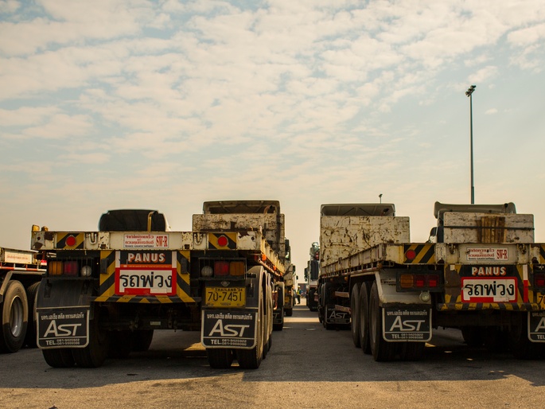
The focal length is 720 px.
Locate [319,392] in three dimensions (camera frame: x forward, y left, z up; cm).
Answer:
(744, -49, -195)

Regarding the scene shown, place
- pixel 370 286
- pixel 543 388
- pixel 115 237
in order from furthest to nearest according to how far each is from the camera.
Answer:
pixel 370 286 → pixel 115 237 → pixel 543 388

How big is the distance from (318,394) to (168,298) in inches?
96.3

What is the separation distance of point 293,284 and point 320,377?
12.6m

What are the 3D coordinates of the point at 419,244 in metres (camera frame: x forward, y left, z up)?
(9.44, -1.94, -0.53)

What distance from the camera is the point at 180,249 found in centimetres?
892

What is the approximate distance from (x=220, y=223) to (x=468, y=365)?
8032 millimetres

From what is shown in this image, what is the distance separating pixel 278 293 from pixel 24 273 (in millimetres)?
5775

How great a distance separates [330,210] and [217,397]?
12620 mm

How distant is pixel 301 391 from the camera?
7.52m

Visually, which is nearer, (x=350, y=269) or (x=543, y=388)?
(x=543, y=388)

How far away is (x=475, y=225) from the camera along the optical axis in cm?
1218

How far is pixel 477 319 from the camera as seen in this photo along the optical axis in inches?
382

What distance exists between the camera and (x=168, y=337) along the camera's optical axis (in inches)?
604

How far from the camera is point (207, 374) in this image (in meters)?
8.83

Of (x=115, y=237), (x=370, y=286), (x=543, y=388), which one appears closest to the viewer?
(x=543, y=388)

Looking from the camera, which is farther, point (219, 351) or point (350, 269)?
point (350, 269)

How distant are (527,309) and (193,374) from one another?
171 inches

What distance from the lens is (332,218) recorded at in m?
18.6

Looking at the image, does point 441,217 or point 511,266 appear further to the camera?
point 441,217

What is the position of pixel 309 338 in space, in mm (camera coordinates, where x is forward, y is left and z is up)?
(15051, -783, -2805)

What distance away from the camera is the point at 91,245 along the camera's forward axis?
29.4 ft

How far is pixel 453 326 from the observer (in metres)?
9.98
